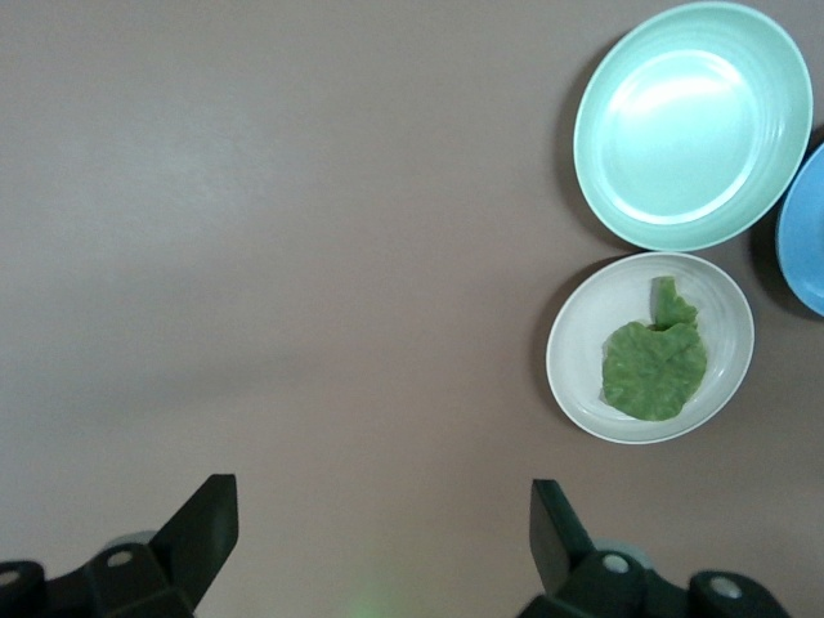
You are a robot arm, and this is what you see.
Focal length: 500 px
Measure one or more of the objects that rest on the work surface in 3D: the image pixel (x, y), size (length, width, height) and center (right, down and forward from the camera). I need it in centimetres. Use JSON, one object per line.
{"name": "white plate", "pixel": [618, 294], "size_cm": [19.7, 19.3, 2.1], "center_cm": [23.4, 4.3, 49.2]}

